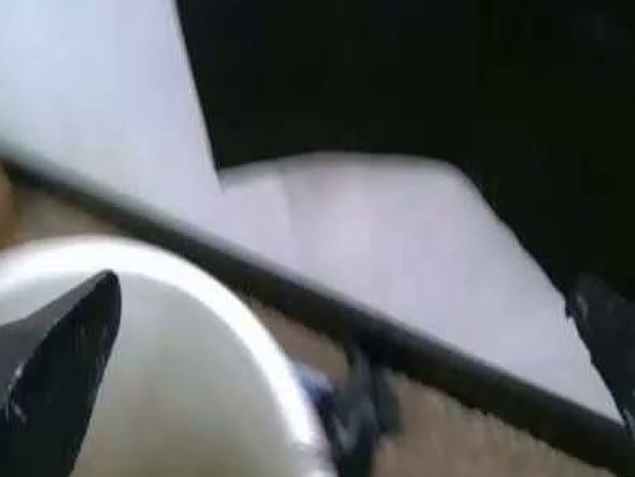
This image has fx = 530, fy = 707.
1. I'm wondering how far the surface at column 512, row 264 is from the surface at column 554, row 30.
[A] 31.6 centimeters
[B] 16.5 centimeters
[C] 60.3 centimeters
B
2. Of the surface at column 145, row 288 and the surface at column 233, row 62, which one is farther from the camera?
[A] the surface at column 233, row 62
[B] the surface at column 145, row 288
A
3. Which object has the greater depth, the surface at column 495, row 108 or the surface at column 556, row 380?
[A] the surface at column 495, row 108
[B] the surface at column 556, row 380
B
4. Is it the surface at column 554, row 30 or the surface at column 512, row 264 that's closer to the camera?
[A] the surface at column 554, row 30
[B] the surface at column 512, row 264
A
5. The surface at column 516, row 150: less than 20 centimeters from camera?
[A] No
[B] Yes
A
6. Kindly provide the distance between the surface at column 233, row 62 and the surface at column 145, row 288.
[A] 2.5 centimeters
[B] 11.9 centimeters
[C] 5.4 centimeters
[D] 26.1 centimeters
B
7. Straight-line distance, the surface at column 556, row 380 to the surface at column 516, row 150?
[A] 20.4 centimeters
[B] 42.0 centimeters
A
